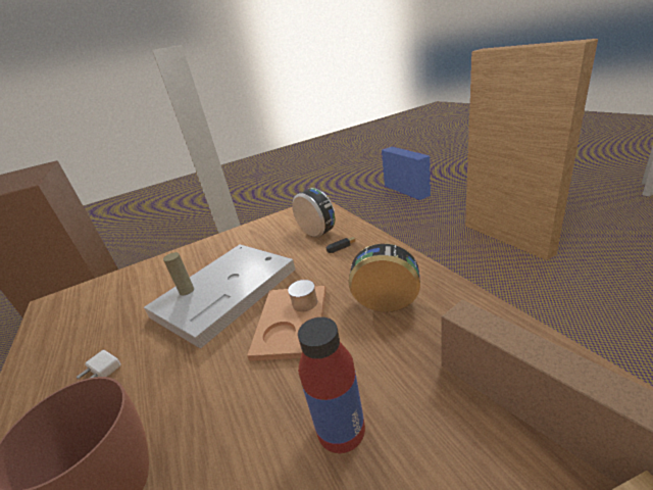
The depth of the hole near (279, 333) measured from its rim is 0.6 centimeters.
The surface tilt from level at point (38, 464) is 81 degrees.
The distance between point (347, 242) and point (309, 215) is 8.4 centimeters.
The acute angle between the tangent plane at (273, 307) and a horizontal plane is 0 degrees.
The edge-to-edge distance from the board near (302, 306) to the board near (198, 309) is 0.8 centimeters.
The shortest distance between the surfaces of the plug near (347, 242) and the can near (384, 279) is 12.7 centimeters.
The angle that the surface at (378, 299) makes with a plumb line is 0 degrees.
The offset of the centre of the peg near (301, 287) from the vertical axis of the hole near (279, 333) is 5.9 centimeters.
